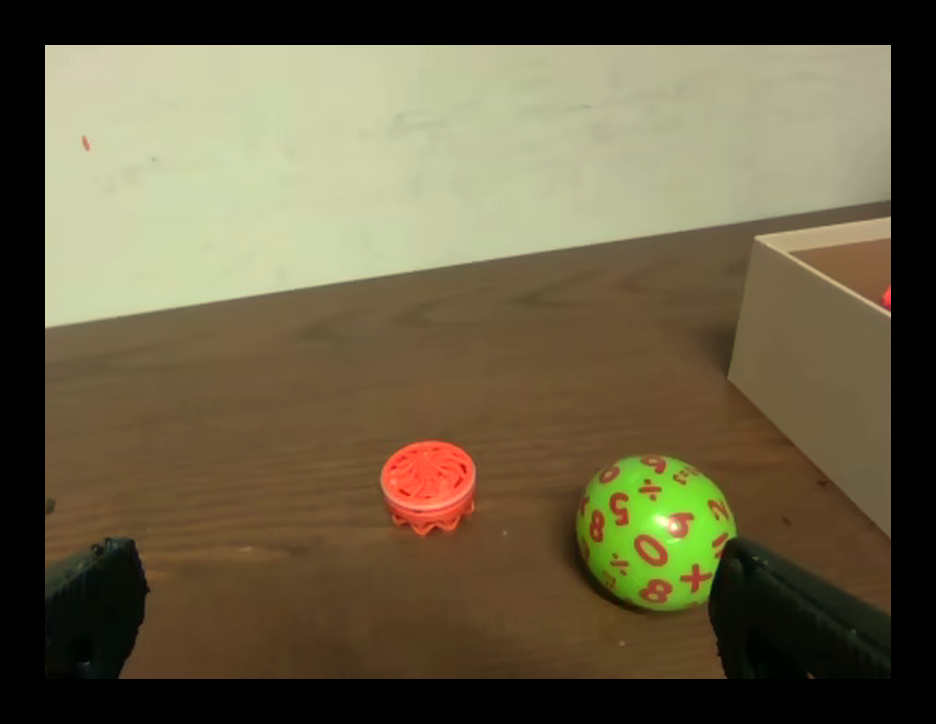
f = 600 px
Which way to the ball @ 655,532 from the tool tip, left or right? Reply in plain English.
For the ball @ 655,532, it's right.
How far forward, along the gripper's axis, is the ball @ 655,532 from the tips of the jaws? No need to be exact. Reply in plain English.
11 cm or so.
